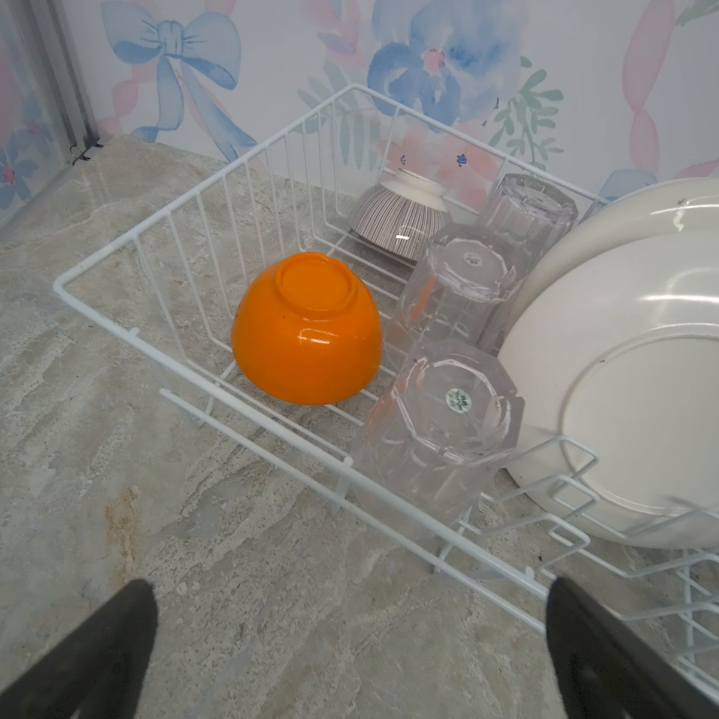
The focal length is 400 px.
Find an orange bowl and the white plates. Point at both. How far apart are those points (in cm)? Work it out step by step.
Orange bowl: at (305, 331), depth ~ 26.4 cm
White plates: at (706, 385), depth ~ 21.5 cm
Offset in the image plane ~ 22.3 cm
Depth offset = 26.4 - 21.5 = 4.9 cm
Distance = sqrt(offset in the image plane**2 + depth offset**2) = sqrt(22.3**2 + 4.9**2) = 22.8 cm
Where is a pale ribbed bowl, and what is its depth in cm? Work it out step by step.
Position in the image: (399, 218)
Edges: (374, 247), (431, 180)
Size in the image = sqrt((431 - 374)**2 + (247 - 180)**2) = 88 px
True size ~ 7.6 cm
Distance = focal length * true size / size in the image = 400 * 7.6 / 88 = 34.5 cm
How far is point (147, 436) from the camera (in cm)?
27.2
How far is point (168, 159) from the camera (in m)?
0.46
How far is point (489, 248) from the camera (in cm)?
28.1
